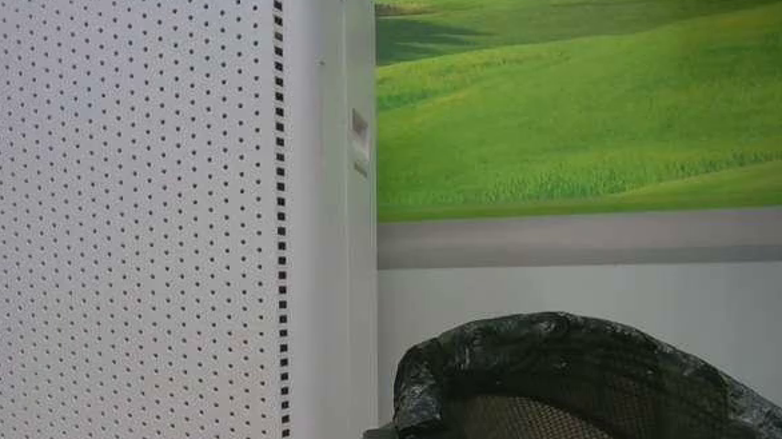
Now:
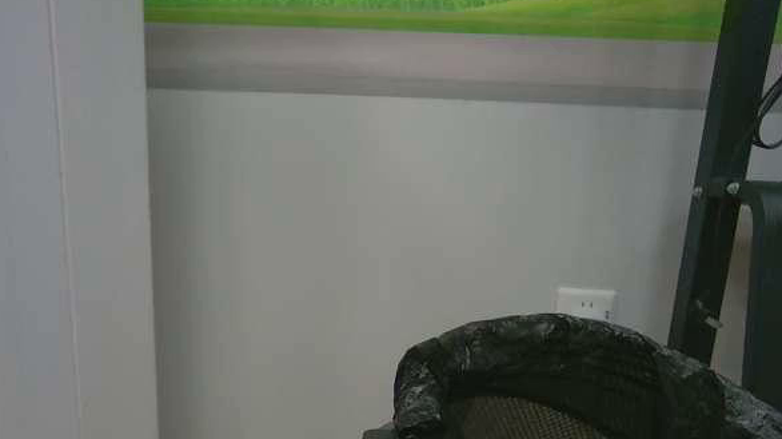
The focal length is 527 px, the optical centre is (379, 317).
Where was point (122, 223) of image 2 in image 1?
[367, 395]
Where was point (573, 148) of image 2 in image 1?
[714, 299]
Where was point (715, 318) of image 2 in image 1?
out of view
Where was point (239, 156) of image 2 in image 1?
[425, 316]
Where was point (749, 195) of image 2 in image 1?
out of view
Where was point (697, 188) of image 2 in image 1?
out of view
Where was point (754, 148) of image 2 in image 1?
out of view
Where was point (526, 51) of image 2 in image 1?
[664, 223]
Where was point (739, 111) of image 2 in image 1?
out of view
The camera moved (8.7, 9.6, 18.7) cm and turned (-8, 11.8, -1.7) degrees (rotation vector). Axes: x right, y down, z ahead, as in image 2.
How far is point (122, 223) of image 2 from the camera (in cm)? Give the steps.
Same point in image 1: (367, 395)
Lens distortion: small
With the camera's turn undone = (367, 395) rotated by (8, -11.8, 1.7) degrees = (256, 320)
Parallax in x = 256 - 122 = 134 px
Pixels from centre = 256 - 379 = -123 px
Depth = (focal length × move right - pixels from centre × move ahead) / parallax = (527 × 8.7 - (-123) × 18.7) / 134 = (4584.9 - (-2300.1)) / 134 = 6885 / 134 = 51.4 cm
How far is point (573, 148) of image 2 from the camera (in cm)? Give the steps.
Same point in image 1: (714, 299)
Lens distortion: small
With the camera's turn undone = (714, 299) rotated by (8, -11.8, 1.7) degrees = (582, 237)
Parallax in y = 237 - 148 = 89 px
Pixels from centre = 237 - 317 = -80 px
Depth = (focal length × move down - pixels from centre × move ahead) / parallax = (527 × 9.6 - (-80) × 18.7) / 89 = (5059.2 - (-1496)) / 89 = 6555.2 / 89 = 73.7 cm
